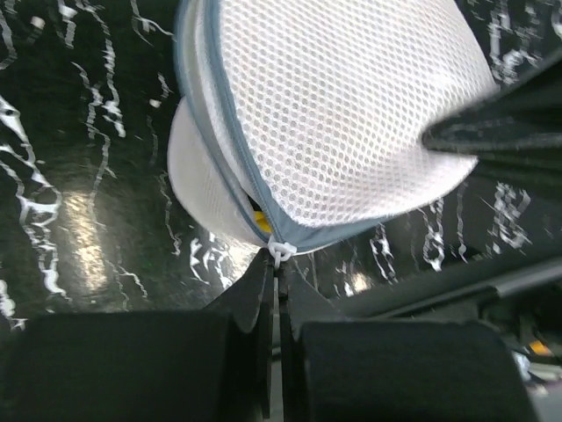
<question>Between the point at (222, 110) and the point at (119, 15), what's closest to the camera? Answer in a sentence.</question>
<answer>The closer one is the point at (222, 110).</answer>
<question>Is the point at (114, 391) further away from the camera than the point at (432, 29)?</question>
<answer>No</answer>
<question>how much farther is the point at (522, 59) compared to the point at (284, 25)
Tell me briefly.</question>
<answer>About 8.6 inches further away.</answer>
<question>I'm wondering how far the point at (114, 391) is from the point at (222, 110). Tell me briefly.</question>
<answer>Just about 4.9 inches.</answer>
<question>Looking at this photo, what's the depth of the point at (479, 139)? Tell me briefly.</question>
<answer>6.0 inches or so.</answer>
